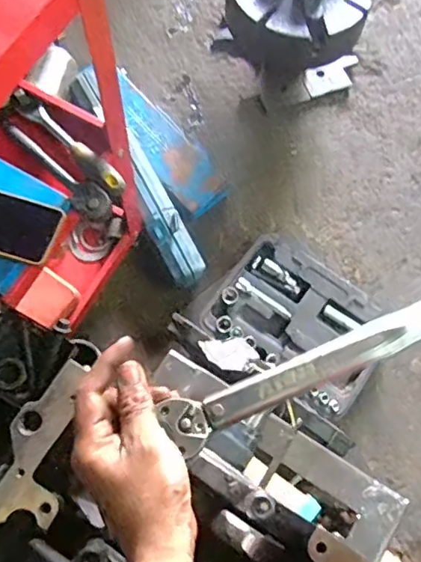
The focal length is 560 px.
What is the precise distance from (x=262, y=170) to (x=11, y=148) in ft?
1.954

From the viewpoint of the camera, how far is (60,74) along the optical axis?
1.168 metres

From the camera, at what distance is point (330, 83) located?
133.6 cm

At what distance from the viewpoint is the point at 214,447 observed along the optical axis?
1.576 ft

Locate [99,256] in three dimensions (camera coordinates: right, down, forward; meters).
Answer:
(-0.221, -0.050, 1.128)

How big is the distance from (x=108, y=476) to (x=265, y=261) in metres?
0.828

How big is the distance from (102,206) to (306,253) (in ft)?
1.804

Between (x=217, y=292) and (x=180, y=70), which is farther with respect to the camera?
(x=180, y=70)

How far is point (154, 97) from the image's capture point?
4.301ft

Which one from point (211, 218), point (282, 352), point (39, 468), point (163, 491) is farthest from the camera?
point (211, 218)

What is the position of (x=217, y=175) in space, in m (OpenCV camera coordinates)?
(0.015, -0.232, 1.235)

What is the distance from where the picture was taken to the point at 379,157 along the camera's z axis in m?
1.297

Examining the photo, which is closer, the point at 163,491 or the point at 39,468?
the point at 163,491

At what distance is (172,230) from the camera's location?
1.111 m

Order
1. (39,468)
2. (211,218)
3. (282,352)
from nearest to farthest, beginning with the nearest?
(39,468), (282,352), (211,218)

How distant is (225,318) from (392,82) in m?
0.750

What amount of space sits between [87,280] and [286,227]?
1.463 ft

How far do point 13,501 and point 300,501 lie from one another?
409mm

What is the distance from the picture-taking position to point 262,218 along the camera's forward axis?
1245 millimetres

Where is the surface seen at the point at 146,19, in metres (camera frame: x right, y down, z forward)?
(-0.158, -0.644, 1.384)

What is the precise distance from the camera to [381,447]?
1.117 metres

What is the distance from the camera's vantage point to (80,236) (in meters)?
1.119

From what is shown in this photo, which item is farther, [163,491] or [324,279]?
[324,279]
